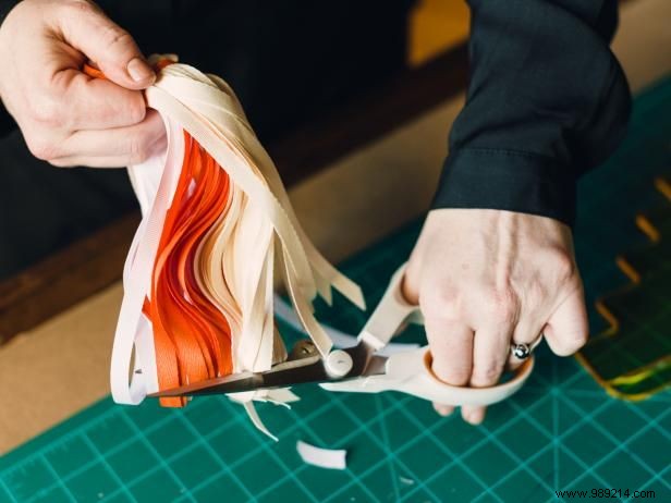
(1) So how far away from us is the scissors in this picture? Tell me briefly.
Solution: Close to 27 inches.
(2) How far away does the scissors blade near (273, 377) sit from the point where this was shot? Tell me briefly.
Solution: Looks like 26 inches.
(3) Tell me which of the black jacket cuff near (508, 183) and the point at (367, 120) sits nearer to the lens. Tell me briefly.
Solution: The nearer one is the black jacket cuff near (508, 183).
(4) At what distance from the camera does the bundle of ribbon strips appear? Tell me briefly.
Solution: The camera is 26 inches from the bundle of ribbon strips.
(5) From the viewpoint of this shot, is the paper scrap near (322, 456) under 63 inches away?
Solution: Yes.
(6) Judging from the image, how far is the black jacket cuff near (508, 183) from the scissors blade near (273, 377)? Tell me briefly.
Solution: The distance is about 6 inches.
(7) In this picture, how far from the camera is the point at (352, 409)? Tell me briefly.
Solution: About 29 inches.
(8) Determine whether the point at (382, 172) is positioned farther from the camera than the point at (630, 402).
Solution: Yes.
